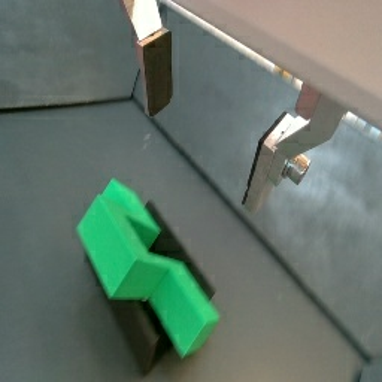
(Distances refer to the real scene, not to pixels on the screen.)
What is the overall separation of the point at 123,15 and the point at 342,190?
0.514 metres

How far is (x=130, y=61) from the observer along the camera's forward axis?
542mm

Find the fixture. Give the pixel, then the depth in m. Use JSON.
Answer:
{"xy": [146, 333], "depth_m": 0.189}

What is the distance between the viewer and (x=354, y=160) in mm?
348

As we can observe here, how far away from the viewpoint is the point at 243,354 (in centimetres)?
25.1

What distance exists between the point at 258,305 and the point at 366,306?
141 mm

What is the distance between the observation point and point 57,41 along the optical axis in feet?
1.439

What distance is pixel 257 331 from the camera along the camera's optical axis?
272mm

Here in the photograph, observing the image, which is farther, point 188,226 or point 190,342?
point 188,226

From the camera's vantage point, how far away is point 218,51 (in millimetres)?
487

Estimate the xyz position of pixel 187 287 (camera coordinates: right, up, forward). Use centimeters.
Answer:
(0.1, -6.6, 21.8)

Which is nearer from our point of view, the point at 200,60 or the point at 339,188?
the point at 339,188

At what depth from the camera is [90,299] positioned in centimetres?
24.2

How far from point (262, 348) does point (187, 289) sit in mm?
117

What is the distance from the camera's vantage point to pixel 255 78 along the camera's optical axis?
0.440 meters

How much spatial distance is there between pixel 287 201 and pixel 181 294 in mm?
235

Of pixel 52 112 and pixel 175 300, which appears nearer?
pixel 175 300

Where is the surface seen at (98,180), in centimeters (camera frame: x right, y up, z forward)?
(-13.3, 1.5, 35.5)
